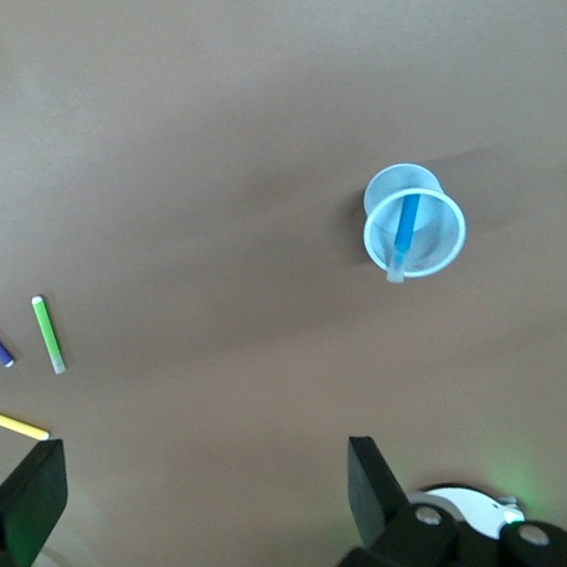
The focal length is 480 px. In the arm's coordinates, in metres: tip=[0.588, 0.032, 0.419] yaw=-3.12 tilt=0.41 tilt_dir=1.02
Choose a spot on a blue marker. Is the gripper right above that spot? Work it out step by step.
Blue marker: at (397, 263)
Where the gripper would land: (312, 161)
Offset right in the picture ~ 0.093 m
Offset up in the picture ~ -0.072 m
Picture right, in the arm's axes = (cos(yaw), sin(yaw)) = (cos(-3.12), sin(-3.12)) = (-1.000, -0.022)
Picture up, in the arm's axes = (-sin(yaw), cos(yaw)) = (0.022, -1.000)
Move = offset right * picture right + offset up * picture up = 0.093 * (-1.000, -0.022) + (-0.072) * (0.022, -1.000) = (-0.095, 0.070) m
Target = tip + move = (0.588, 0.032) + (-0.095, 0.070) = (0.493, 0.102) m
Length of the move = sqrt((-0.095)**2 + 0.070**2) = 0.118 m
Lined up (within 0.02 m)? 0.118 >= 0.02, so no
